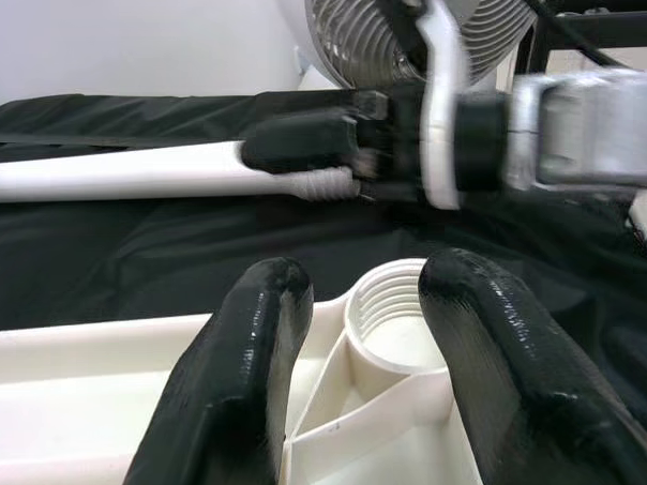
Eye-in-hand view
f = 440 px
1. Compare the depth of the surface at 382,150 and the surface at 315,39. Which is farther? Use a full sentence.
Given the surface at 382,150 and the surface at 315,39, the farther one from the lens is the surface at 315,39.
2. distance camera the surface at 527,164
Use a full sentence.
The camera is separated from the surface at 527,164 by 6.9in.
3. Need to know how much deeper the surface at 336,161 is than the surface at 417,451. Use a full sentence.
The depth of the surface at 336,161 minus the depth of the surface at 417,451 comes out to 1.4in.
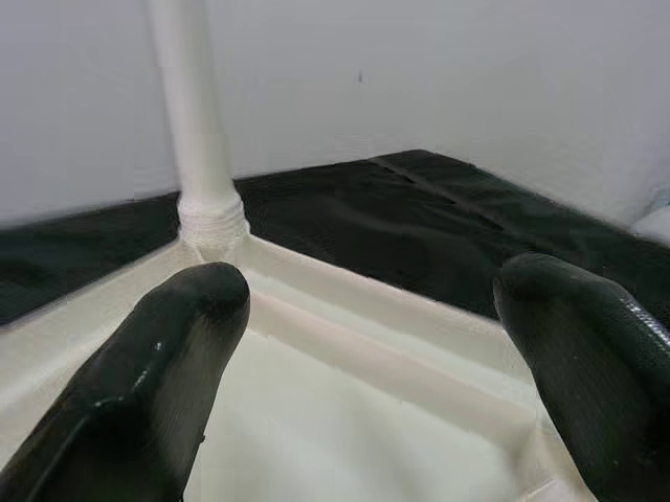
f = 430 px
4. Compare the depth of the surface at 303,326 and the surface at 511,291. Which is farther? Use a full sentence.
Given the surface at 303,326 and the surface at 511,291, the farther one from the lens is the surface at 303,326.
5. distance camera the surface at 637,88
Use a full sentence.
The camera is separated from the surface at 637,88 by 31.5in.
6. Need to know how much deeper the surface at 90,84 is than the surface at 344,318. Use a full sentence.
The depth of the surface at 90,84 minus the depth of the surface at 344,318 comes out to 3.6in.
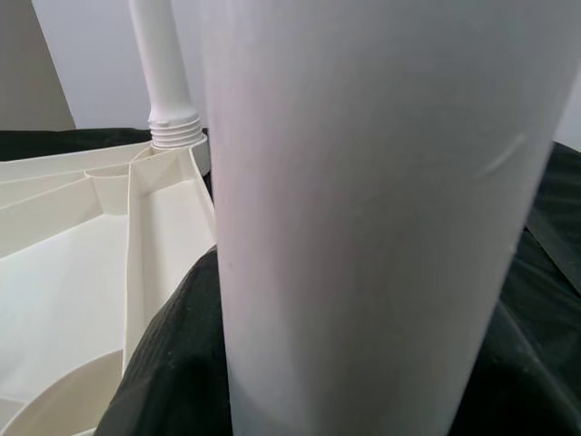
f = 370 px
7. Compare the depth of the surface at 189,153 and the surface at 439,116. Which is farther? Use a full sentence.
Given the surface at 189,153 and the surface at 439,116, the farther one from the lens is the surface at 189,153.
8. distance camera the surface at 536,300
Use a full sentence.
The camera is separated from the surface at 536,300 by 8.5in.
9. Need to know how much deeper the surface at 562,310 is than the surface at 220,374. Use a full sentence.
The depth of the surface at 562,310 minus the depth of the surface at 220,374 comes out to 5.9in.
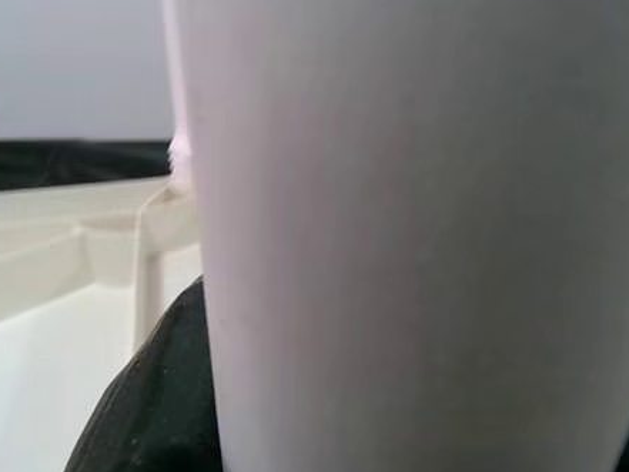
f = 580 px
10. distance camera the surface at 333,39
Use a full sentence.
The camera is separated from the surface at 333,39 by 1.8in.
